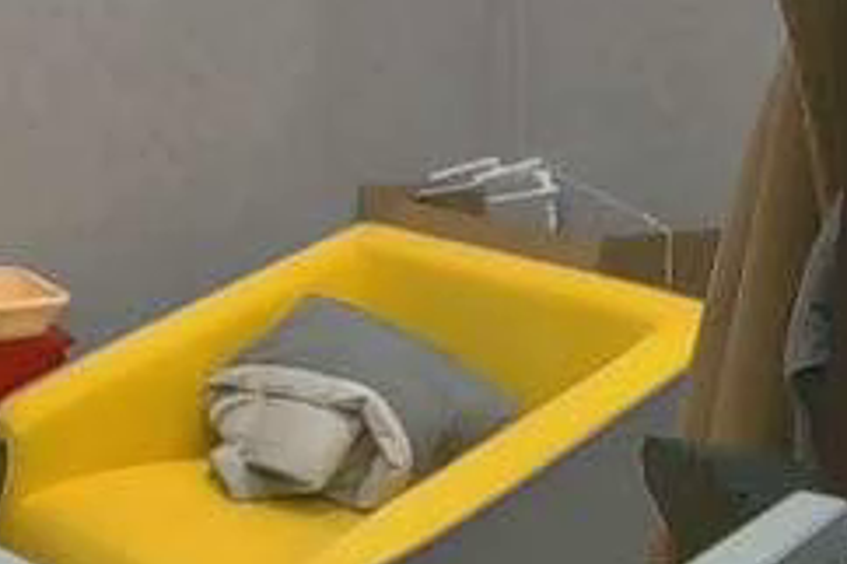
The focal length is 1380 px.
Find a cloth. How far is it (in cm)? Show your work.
Position in the image: (341, 408)
Opposite edges: (222, 478), (429, 347)
Span in pixels = √((429 - 222)² + (478 - 347)²) = 245 px
Physical span ≈ 35.1 cm
Depth = focal length × physical span / span in pixels = 1380 × 35.1 / 245 = 197.7 cm
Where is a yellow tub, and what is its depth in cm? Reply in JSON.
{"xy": [106, 495], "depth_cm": 193.2}
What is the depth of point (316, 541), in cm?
177.0
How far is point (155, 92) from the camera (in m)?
2.403
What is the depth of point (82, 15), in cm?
229.7
